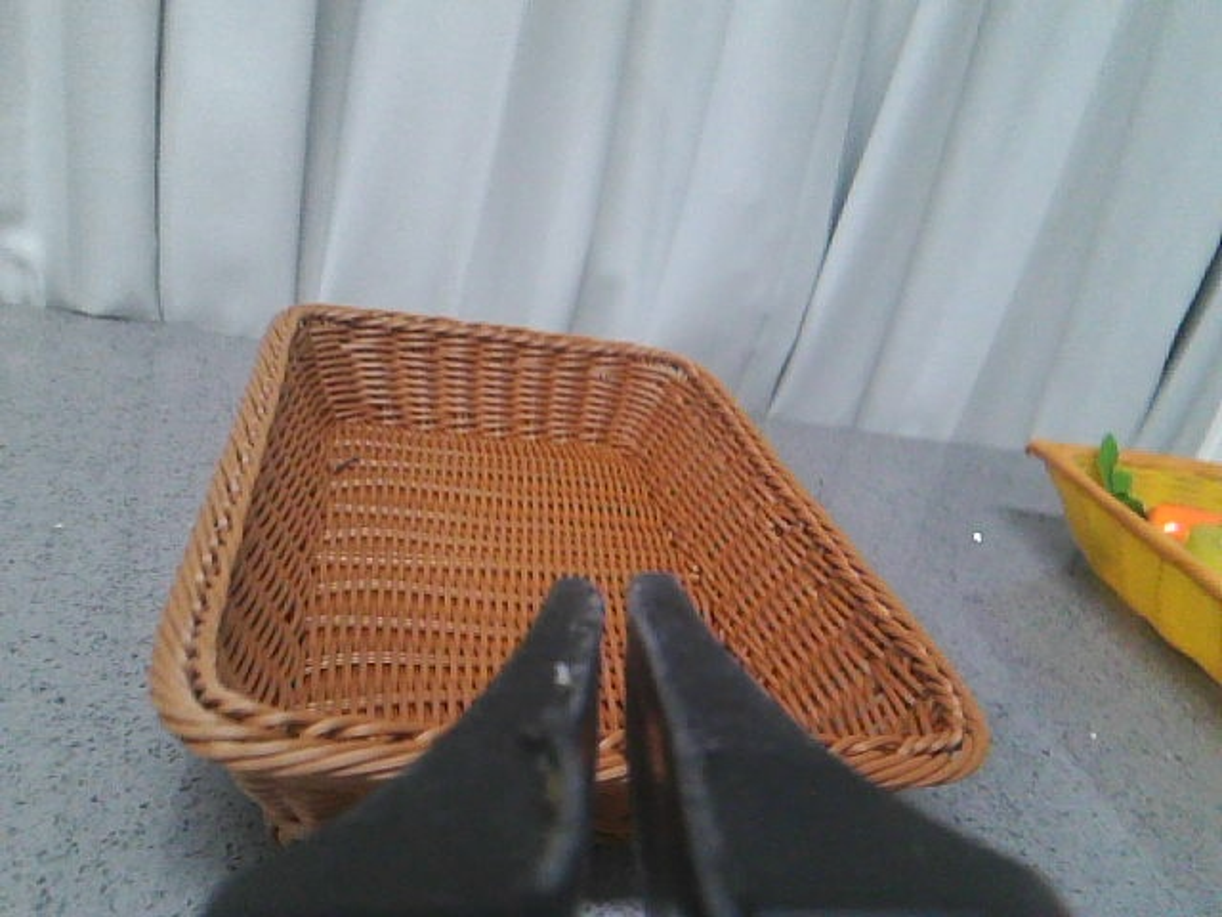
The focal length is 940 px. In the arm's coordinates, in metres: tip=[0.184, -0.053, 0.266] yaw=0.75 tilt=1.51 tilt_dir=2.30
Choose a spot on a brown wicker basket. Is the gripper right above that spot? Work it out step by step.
Brown wicker basket: at (422, 469)
Where the gripper would land: (608, 688)
Offset right in the image ≈ -0.050 m
Offset up in the image ≈ 0.331 m
Image right, in the arm's axes = (cos(yaw), sin(yaw)) = (cos(0.75), sin(0.75)) = (0.732, 0.682)
Image up, in the arm's axes = (-sin(yaw), cos(yaw)) = (-0.682, 0.732)
Move = offset right · image right + offset up · image up = -0.050 · (0.732, 0.682) + 0.331 · (-0.682, 0.732) = (-0.262, 0.208) m
New position = tip + move = (0.184, -0.053) + (-0.262, 0.208) = (-0.078, 0.155) m
Distance to move = √((-0.262)² + 0.208²) = 0.335 m
Lined up (within 0.02 m)? 0.335 ≥ 0.02, so no
